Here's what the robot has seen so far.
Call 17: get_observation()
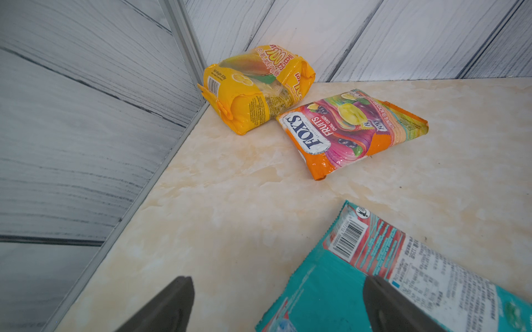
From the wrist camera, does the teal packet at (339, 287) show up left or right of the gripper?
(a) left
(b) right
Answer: b
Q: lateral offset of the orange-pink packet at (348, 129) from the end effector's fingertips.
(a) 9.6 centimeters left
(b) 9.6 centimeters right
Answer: b
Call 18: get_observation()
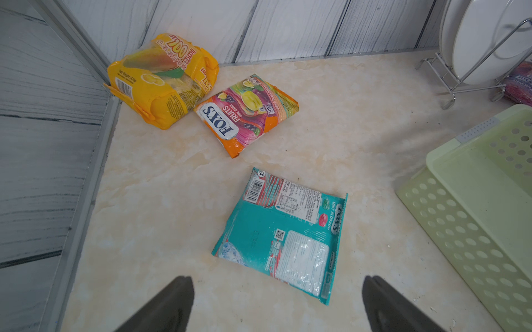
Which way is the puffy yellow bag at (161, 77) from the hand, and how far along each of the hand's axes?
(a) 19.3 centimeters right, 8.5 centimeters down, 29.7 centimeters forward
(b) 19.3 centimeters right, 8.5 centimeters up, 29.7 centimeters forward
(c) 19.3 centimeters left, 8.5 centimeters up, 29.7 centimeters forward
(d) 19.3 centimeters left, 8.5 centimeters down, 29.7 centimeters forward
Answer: c
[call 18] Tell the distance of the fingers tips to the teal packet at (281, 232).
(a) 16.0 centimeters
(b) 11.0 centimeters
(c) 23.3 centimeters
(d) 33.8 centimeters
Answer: a
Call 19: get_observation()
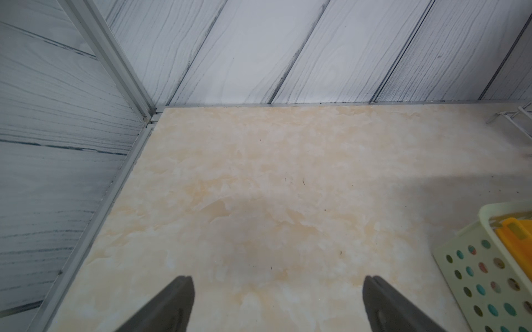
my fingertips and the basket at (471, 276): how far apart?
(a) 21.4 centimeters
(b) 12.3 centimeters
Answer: a
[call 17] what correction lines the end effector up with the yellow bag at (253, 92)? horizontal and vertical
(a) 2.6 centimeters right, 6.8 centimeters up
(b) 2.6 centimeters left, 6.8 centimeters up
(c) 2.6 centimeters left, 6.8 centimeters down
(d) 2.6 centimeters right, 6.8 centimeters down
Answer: b
